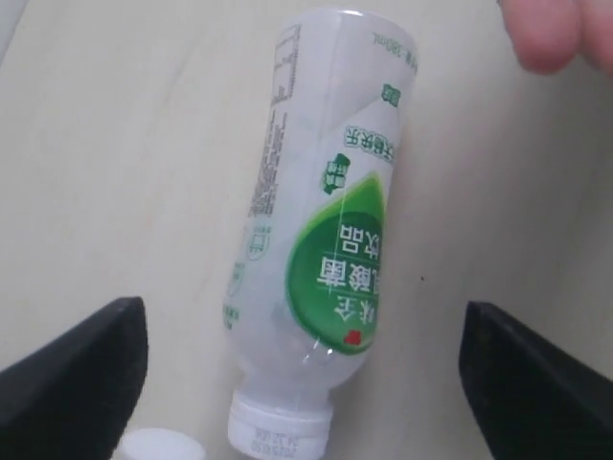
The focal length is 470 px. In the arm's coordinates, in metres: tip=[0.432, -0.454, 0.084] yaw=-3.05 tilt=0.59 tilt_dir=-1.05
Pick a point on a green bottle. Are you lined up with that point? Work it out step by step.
Green bottle: at (317, 241)
Spot straight below the gripper: (348, 321)
Offset right in the image ≈ -0.010 m
Offset up in the image ≈ 0.029 m
Image right, in the arm's axes = (cos(yaw), sin(yaw)) = (cos(-3.05), sin(-3.05)) = (-0.996, -0.091)
Image up, in the arm's axes = (-sin(yaw), cos(yaw)) = (0.091, -0.996)
Move = offset right × image right + offset up × image up = -0.010 × (-0.996, -0.091) + 0.029 × (0.091, -0.996) = (0.013, -0.028) m
Goal = tip + move = (0.432, -0.454) + (0.013, -0.028) = (0.445, -0.482) m
Distance to move = √(0.013² + (-0.028)²) = 0.031 m
Lined up (within 0.02 m)? 0.031 ≥ 0.02, so no
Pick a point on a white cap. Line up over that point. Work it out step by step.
White cap: at (281, 425)
Spot straight below the gripper: (348, 321)
Offset right in the image ≈ -0.025 m
Offset up in the image ≈ -0.037 m
Image right, in the arm's axes = (cos(yaw), sin(yaw)) = (cos(-3.05), sin(-3.05)) = (-0.996, -0.091)
Image up, in the arm's axes = (-sin(yaw), cos(yaw)) = (0.091, -0.996)
Move = offset right × image right + offset up × image up = -0.025 × (-0.996, -0.091) + (-0.037) × (0.091, -0.996) = (0.022, 0.039) m
Goal = tip + move = (0.432, -0.454) + (0.022, 0.039) = (0.454, -0.415) m
Distance to move = √(0.022² + 0.039²) = 0.045 m
Lined up before moving (within 0.02 m)? 0.045 ≥ 0.02, so no
